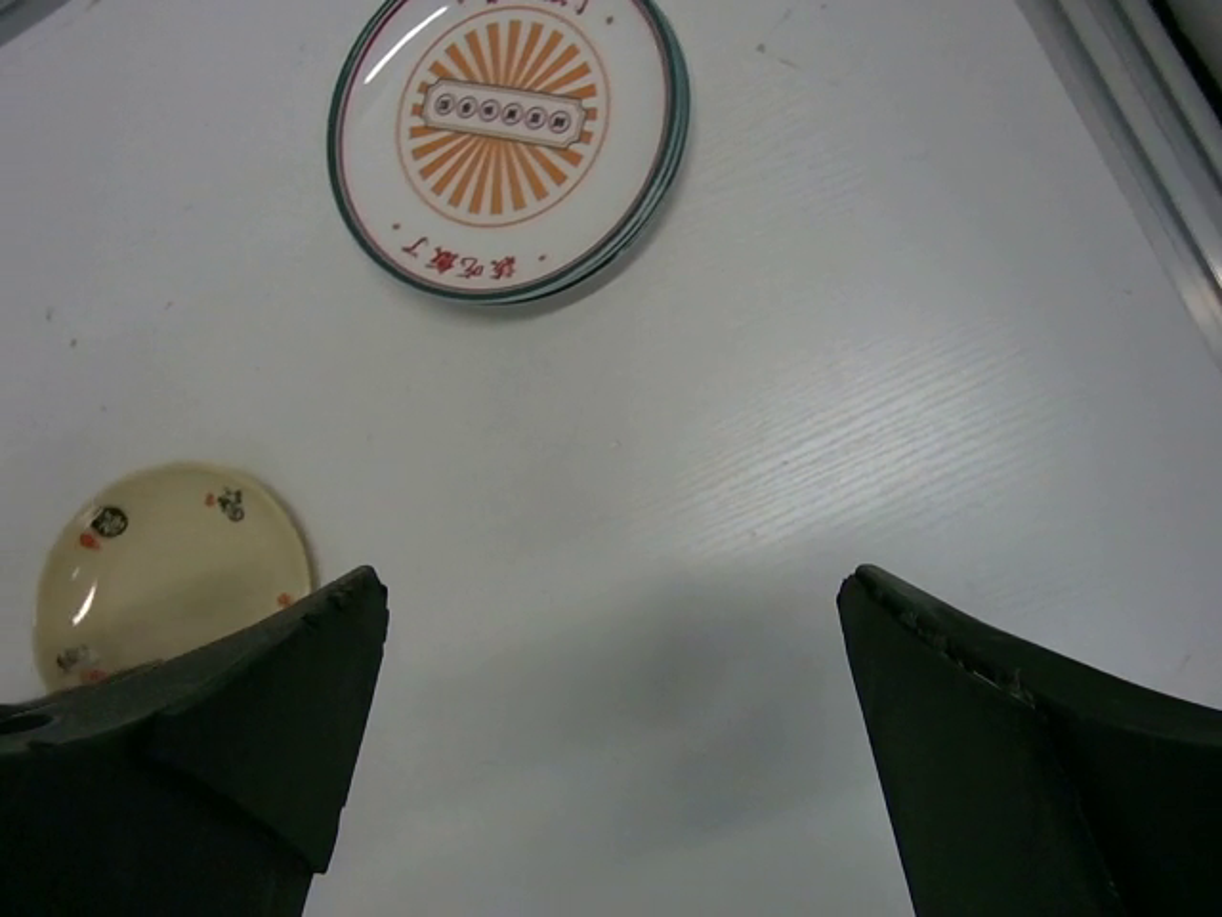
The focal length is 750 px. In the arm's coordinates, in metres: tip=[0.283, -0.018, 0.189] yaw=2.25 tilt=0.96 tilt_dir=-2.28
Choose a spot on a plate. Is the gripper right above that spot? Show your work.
Plate: at (180, 554)
Spot straight below the gripper: (728, 555)
Error right in the image: about -0.297 m
Error up in the image: about 0.002 m
Image right, in the arm's axes = (cos(yaw), sin(yaw)) = (cos(2.25), sin(2.25)) = (-0.628, 0.778)
Image up, in the arm's axes = (-sin(yaw), cos(yaw)) = (-0.778, -0.628)
Move = error right * image right + error up * image up = -0.297 * (-0.628, 0.778) + 0.002 * (-0.778, -0.628) = (0.185, -0.232) m
New position = tip + move = (0.283, -0.018) + (0.185, -0.232) = (0.468, -0.250) m
Distance to move = sqrt(0.185^2 + (-0.232)^2) = 0.297 m
Lined up (within 0.02 m)? 0.297 >= 0.02, so no
